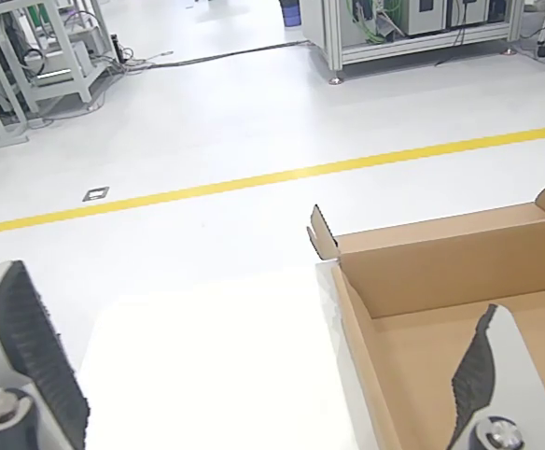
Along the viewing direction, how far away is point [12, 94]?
11.0 feet.
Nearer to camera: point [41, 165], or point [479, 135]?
Point [479, 135].
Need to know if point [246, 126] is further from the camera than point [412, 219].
Yes.
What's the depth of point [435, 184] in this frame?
6.3 feet.
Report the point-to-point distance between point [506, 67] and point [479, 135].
3.1 feet.
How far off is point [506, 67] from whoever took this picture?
9.4 feet.
